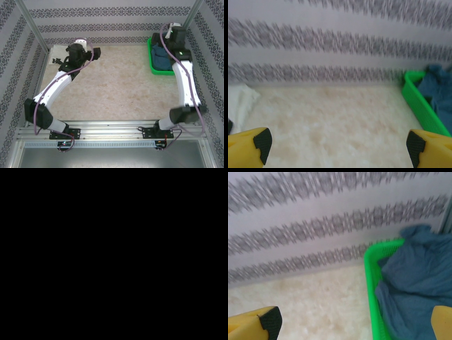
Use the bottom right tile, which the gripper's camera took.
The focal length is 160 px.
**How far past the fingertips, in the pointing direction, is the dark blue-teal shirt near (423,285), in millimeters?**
294 millimeters

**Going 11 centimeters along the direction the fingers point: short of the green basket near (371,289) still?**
yes

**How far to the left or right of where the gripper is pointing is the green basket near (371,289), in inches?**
right 1.7 inches

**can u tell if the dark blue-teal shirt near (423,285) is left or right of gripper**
right

